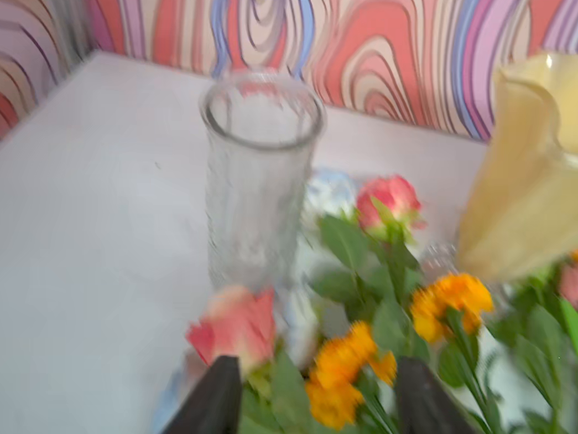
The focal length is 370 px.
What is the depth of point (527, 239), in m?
0.287
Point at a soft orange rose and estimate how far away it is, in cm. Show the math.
Location: (234, 329)
Endpoints: (196, 324), (275, 335)
Size in the image = √((275 - 196)² + (335 - 324)²) = 80 px
Actual size ≈ 5.5 cm
Depth = focal length · actual size / size in the image = 370 · 5.5 / 80 = 25.4 cm
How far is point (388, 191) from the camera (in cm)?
40.1
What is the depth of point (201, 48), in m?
0.577
